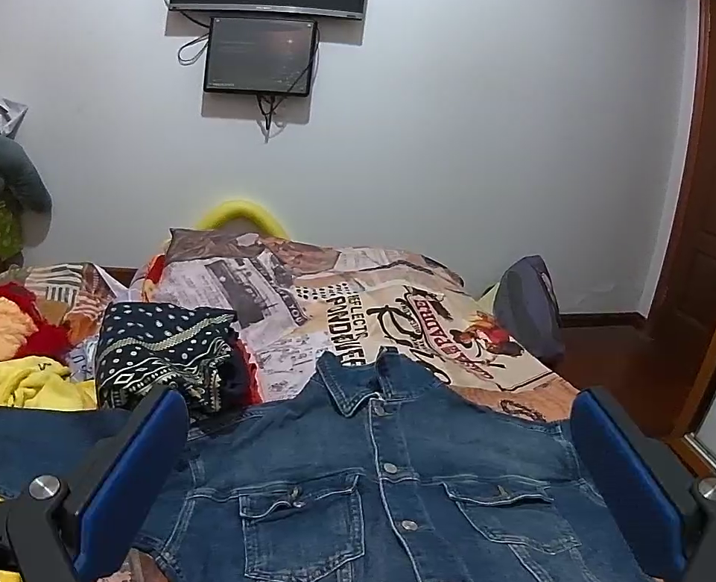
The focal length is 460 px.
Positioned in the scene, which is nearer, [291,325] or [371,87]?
[291,325]

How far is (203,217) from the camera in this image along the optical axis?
173.9cm

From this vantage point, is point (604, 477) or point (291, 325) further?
point (291, 325)

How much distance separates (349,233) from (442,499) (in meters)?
1.482

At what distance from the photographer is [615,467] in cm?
8.3

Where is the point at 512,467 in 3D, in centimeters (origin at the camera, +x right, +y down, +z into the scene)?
(19.3, 22.6, 52.7)

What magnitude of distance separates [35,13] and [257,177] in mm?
1251

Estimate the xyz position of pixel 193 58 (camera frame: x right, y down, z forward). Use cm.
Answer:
(-63.4, -86.3, 149.2)

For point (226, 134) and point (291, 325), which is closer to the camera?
point (291, 325)

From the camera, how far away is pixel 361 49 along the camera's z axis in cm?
157.1

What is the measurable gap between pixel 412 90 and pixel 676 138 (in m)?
1.489

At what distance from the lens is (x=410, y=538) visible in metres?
0.368

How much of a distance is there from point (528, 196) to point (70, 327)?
1.812 meters

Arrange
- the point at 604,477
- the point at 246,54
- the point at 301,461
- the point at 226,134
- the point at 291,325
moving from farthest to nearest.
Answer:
1. the point at 226,134
2. the point at 246,54
3. the point at 291,325
4. the point at 301,461
5. the point at 604,477

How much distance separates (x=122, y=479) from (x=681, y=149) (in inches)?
102.54

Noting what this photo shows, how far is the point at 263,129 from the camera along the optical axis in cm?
164.4

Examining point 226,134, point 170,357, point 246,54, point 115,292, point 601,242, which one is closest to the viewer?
point 170,357

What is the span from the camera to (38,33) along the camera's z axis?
1313mm

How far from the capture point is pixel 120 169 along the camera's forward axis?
5.274 feet

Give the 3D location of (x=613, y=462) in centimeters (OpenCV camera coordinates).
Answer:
(5.5, 3.8, 8.4)

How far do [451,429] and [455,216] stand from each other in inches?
56.30

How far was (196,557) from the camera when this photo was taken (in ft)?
1.209

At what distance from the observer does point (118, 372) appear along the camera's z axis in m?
0.493
